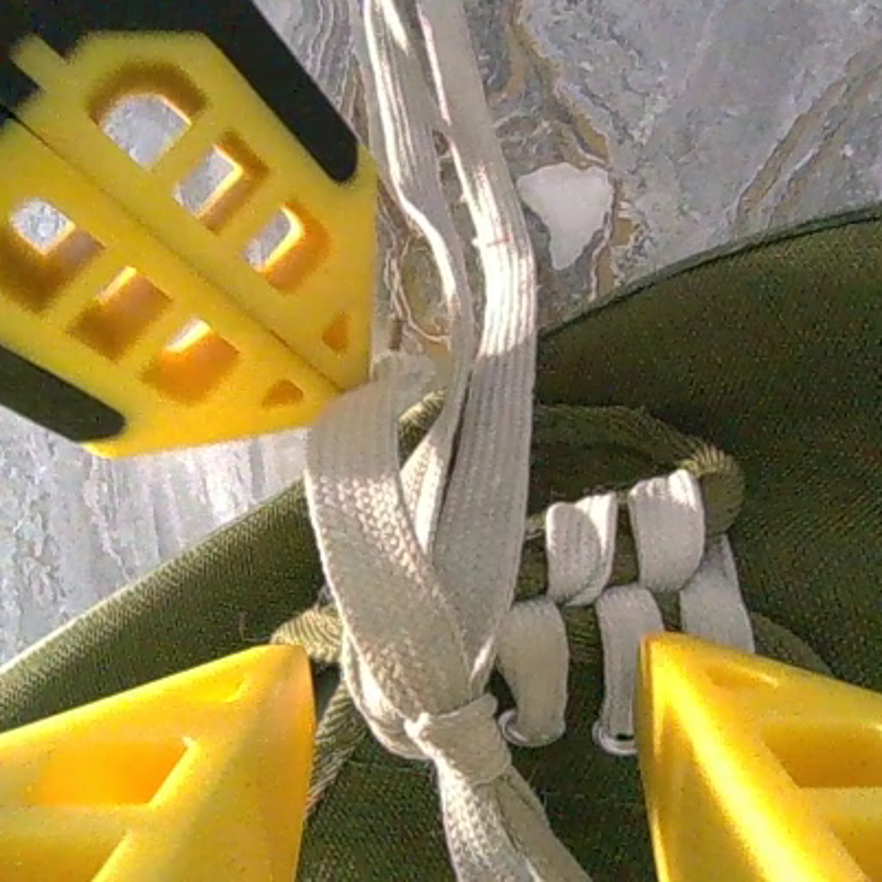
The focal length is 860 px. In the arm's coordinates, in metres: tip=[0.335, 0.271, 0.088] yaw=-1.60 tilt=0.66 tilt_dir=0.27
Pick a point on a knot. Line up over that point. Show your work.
Knot: at (464, 740)
Going straight down, the gripper lands at: (473, 680)
Gap right in the picture ≈ -0.002 m
Gap up in the picture ≈ -0.007 m
Picture right, in the arm's axes = (cos(yaw), sin(yaw)) = (cos(-1.60), sin(-1.60)) = (-0.029, -1.000)
Picture up, in the arm's axes = (-sin(yaw), cos(yaw)) = (1.000, -0.029)
Move = gap right × picture right + gap up × picture up = -0.002 × (-0.029, -1.000) + (-0.007) × (1.000, -0.029) = (-0.007, 0.002) m
Goal = tip + move = (0.335, 0.271) + (-0.007, 0.002) = (0.328, 0.273) m
Length of the move = √((-0.007)² + 0.002²) = 0.007 m
Lined up already (within 0.02 m)? 0.007 < 0.02, so yes
